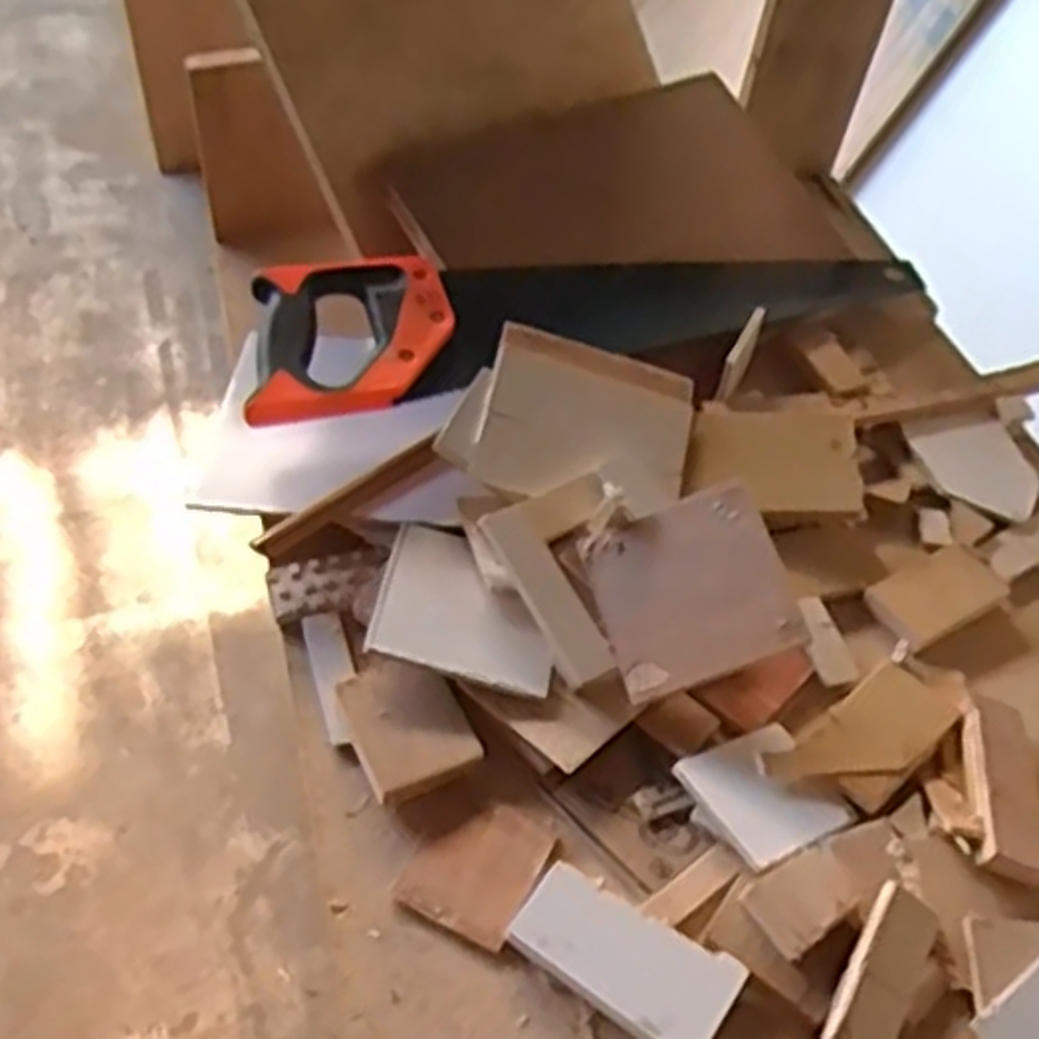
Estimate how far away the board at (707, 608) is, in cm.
61.5
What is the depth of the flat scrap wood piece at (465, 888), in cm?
56.9
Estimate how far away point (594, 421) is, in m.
0.691
